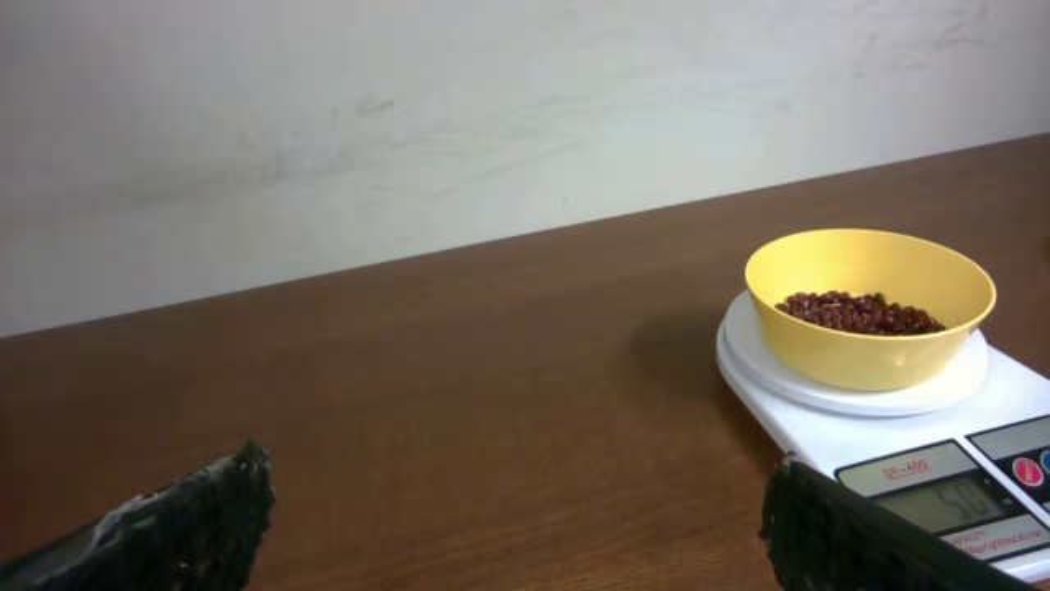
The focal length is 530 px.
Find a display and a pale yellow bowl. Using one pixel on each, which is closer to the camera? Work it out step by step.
Display: pixel (942, 506), depth ≈ 24.6 cm
Pale yellow bowl: pixel (858, 261), depth ≈ 35.9 cm
Comparison: 24.6 < 35.9
Closer: display
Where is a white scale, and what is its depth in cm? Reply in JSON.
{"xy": [935, 445], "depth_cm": 27.0}
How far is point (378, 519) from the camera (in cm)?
30.8
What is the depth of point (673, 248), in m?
0.550
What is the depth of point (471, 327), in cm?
47.3
